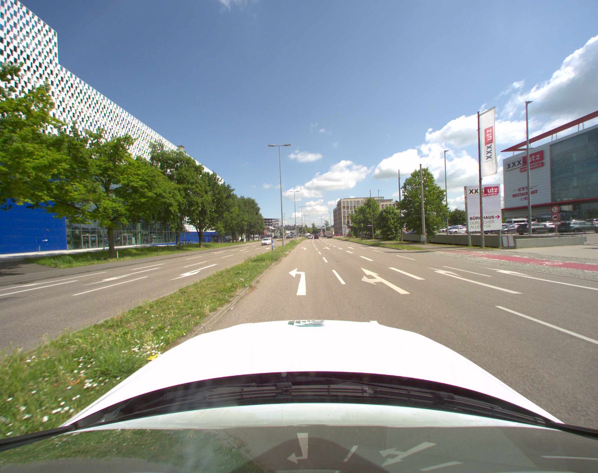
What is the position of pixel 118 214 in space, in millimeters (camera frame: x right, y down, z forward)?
(-17821, -1939, 21639)

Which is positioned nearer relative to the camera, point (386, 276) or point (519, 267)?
point (386, 276)

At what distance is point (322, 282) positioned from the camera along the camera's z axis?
740 centimetres

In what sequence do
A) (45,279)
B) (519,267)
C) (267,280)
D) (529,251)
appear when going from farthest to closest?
(529,251) → (45,279) → (519,267) → (267,280)

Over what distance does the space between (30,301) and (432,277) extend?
502 inches

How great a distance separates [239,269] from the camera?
30.6 ft

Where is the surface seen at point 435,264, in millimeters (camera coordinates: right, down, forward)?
(6980, 1549, 11834)

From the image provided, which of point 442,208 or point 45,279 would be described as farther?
point 442,208

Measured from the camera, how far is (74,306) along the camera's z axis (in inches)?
219

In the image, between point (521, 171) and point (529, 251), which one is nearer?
point (529, 251)

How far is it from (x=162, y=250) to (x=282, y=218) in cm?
2165

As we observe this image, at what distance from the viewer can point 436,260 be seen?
538 inches

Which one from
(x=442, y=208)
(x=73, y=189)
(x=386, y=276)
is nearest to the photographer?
(x=386, y=276)

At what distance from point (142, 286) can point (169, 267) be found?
6733 millimetres

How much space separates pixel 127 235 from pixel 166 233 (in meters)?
7.41

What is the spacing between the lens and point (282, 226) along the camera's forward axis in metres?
26.2

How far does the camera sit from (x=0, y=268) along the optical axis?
16157 mm

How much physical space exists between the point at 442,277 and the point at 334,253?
11756 mm

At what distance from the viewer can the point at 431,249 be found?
20.7 meters

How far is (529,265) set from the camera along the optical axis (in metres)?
10.7

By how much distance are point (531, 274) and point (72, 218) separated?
1182 inches

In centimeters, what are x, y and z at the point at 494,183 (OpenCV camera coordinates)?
(1751, -466, 2049)

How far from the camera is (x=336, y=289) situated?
6553 millimetres
